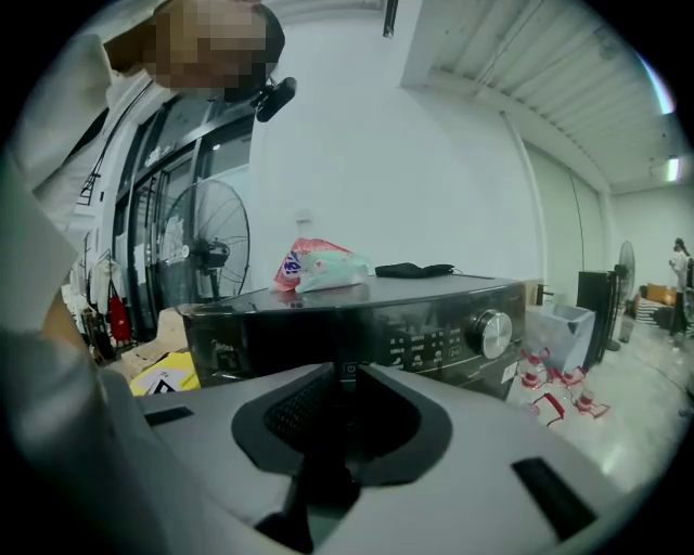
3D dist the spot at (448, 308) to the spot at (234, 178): 78 in.
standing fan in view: Yes.
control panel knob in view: Yes.
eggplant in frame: No.
